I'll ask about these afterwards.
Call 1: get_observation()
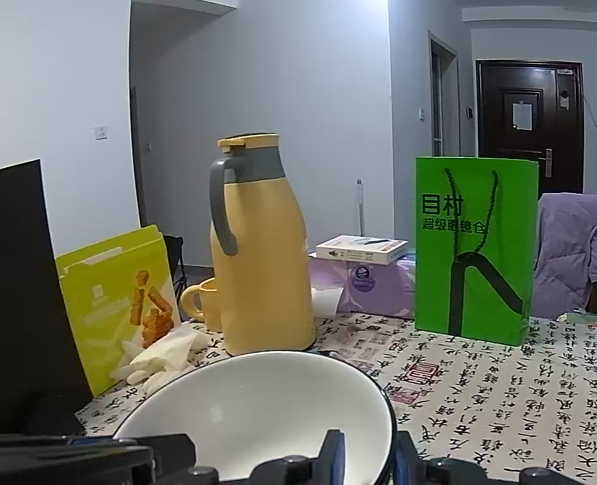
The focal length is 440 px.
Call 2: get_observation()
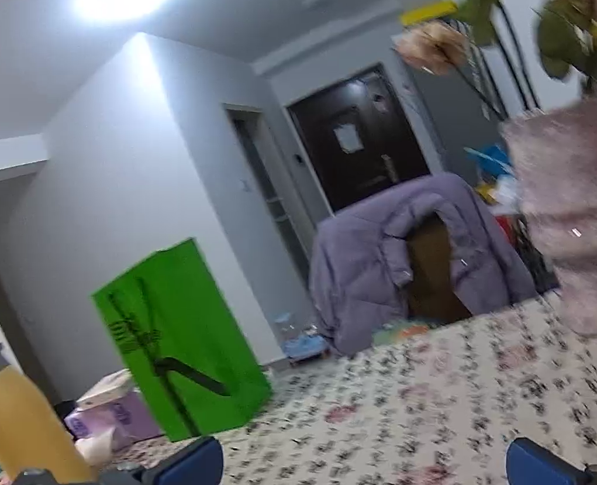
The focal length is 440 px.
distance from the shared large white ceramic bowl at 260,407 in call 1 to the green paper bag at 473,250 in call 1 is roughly 50.7 centimetres
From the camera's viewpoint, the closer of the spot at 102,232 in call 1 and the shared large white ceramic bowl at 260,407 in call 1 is the shared large white ceramic bowl at 260,407 in call 1.
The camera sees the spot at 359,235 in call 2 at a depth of 122.2 centimetres.
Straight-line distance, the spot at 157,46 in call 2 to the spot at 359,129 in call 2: 254.5 centimetres.
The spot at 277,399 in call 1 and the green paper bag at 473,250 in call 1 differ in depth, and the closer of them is the spot at 277,399 in call 1.
